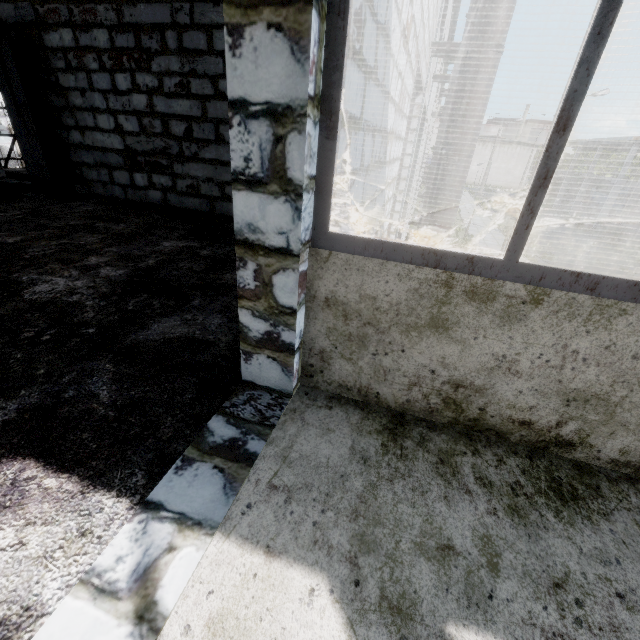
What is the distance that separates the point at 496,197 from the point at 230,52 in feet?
196

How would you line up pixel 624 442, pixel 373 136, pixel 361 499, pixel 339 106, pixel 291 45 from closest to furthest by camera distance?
pixel 291 45, pixel 339 106, pixel 361 499, pixel 624 442, pixel 373 136

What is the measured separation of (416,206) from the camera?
36.5 metres

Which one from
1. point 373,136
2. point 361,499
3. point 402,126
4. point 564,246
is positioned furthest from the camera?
point 564,246

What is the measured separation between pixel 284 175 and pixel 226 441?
1.14 meters

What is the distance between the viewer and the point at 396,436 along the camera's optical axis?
5.05 ft

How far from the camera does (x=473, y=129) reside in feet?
20.6

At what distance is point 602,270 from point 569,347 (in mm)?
25950

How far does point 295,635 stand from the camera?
897mm

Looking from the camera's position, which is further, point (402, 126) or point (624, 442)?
point (402, 126)

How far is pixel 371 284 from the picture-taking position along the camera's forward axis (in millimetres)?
1412

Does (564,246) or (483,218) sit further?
(483,218)

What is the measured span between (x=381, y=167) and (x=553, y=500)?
2874mm

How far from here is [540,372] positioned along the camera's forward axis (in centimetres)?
137

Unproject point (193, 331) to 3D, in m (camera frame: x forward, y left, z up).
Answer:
(2.16, 0.85, -0.08)

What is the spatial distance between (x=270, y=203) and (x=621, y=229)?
122 ft

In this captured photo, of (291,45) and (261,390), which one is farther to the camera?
(261,390)

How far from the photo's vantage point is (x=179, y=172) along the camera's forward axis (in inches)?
193

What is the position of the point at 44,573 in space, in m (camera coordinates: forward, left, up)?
(0.96, 0.83, -0.76)

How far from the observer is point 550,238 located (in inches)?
1085

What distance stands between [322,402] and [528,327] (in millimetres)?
1008

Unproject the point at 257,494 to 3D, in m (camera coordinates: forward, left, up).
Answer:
(1.24, 0.24, -0.67)

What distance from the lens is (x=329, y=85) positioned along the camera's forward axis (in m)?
1.12
